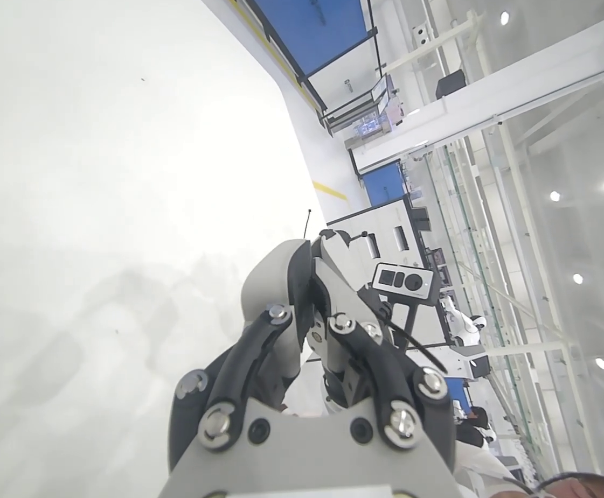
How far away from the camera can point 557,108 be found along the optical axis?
9.324 feet

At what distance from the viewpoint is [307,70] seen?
8.127 feet

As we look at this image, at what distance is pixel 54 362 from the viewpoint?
0.433 feet

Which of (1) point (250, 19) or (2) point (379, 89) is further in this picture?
(2) point (379, 89)

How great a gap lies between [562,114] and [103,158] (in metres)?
4.501

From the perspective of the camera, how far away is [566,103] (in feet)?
8.857

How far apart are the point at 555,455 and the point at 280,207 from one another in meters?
6.215

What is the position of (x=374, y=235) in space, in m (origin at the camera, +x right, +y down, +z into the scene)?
(0.361, -0.068, 1.189)

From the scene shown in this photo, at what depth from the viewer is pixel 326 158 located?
2967 millimetres

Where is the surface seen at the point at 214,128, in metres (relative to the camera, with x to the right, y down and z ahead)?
(-0.115, -0.158, 0.329)

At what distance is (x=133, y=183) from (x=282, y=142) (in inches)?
14.85

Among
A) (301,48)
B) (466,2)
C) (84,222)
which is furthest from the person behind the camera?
(466,2)

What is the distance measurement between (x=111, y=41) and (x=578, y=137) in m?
4.322

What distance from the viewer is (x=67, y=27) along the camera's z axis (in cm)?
19.1

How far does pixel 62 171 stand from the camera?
0.539 ft

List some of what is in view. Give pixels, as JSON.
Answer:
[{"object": "thin black strip", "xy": [418, 348]}]

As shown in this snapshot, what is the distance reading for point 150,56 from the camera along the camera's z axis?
262 millimetres

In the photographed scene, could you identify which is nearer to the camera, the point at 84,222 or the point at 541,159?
the point at 84,222
